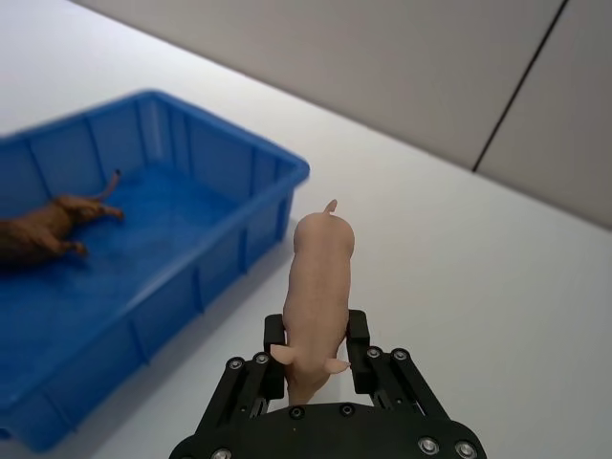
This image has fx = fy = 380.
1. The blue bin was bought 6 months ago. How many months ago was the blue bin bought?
The blue bin was bought 6 months ago.
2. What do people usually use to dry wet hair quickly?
A hair dryer
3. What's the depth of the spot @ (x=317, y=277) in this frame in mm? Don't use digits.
one hundred sixty-six millimetres
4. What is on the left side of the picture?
It is a blue plastic bin with a brown toy animal inside.
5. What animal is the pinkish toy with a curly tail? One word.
Pig
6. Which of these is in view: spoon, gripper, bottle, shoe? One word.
Gripper
